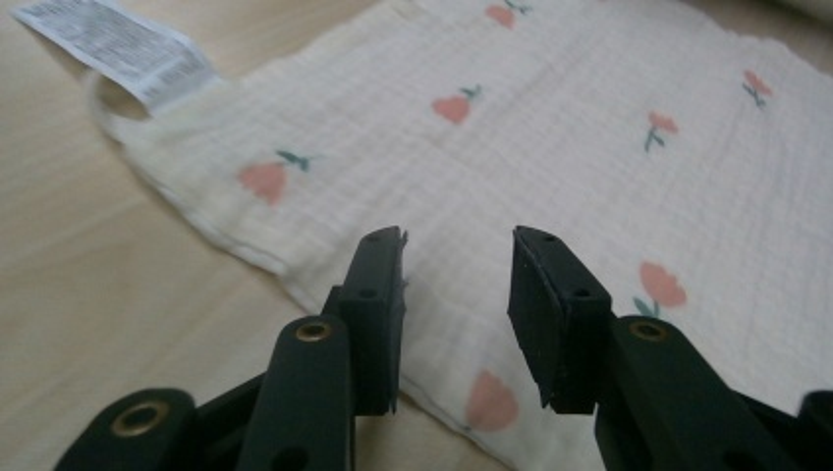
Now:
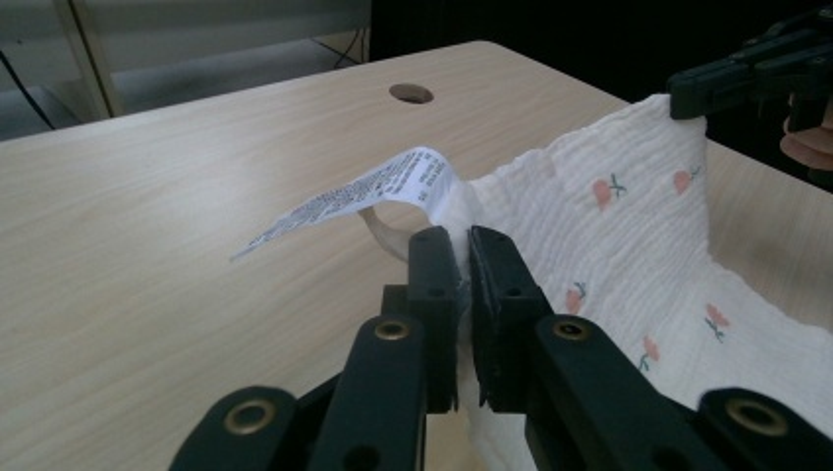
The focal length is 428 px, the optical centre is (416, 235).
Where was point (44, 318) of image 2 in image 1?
out of view
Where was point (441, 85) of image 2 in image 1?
out of view
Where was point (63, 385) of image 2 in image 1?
out of view
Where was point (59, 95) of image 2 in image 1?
out of view
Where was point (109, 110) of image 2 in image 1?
out of view
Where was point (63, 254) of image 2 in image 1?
out of view
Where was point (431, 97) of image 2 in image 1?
out of view
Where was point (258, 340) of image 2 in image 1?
[52, 54]
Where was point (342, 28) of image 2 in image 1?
out of view
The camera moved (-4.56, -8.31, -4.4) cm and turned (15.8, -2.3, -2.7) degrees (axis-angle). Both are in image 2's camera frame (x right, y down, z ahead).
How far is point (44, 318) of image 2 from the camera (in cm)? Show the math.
Match in image 1: out of view, so can't triangulate
Depth by eye ≈ 21.5 cm
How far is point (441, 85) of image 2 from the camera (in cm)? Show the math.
Match in image 1: out of view, so can't triangulate
Depth by eye ≈ 49.9 cm
